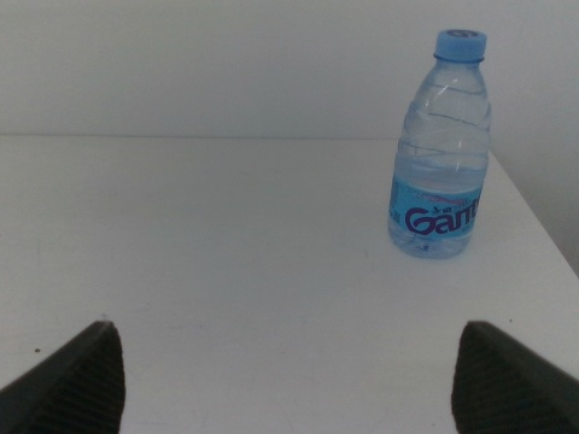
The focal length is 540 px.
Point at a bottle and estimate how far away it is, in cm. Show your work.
Position in the image: (442, 160)
Opposite edges: (425, 257), (463, 30)
Span in the image = √((463 − 425)² + (257 − 30)²) = 230 px
True span ≈ 16.6 cm
Distance from the camera = focal length × true span ÷ span in the image = 540 × 16.6 ÷ 230 = 39.0 cm
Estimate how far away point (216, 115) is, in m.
0.623
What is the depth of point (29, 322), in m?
0.369
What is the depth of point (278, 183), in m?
0.541
